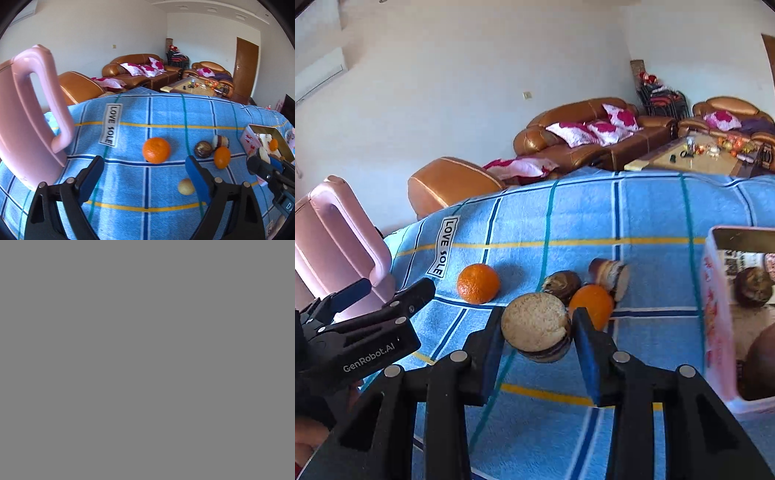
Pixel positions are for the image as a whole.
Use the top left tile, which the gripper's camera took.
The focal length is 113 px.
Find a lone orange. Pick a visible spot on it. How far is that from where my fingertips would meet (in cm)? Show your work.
Where the fingertips would meet: pixel (144, 155), depth ≈ 13.1 cm
Lone orange: pixel (156, 150), depth ≈ 17.0 cm
Ahead = object depth - fingertip depth = 17.0 - 13.1 = 3.9 cm
Right of the fingertips ≈ 1.9 cm
Down from the fingertips ≈ 0.3 cm
Straight-line distance = √(ahead² + right² + down²) = √(3.9² + 1.9² + 0.3²) = 4.3 cm
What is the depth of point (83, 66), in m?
1.70
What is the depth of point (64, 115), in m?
0.12
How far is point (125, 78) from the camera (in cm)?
176.5
